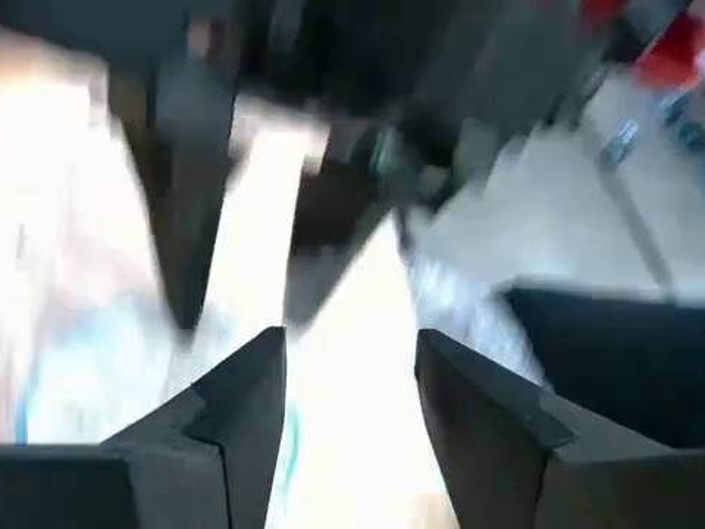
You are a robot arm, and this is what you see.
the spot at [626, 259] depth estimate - 80 inches
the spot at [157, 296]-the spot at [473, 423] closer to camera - The spot at [473, 423]
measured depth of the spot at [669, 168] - 103 inches
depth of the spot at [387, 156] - 7 inches
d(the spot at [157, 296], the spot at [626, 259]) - 85 inches
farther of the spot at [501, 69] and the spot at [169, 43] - The spot at [501, 69]
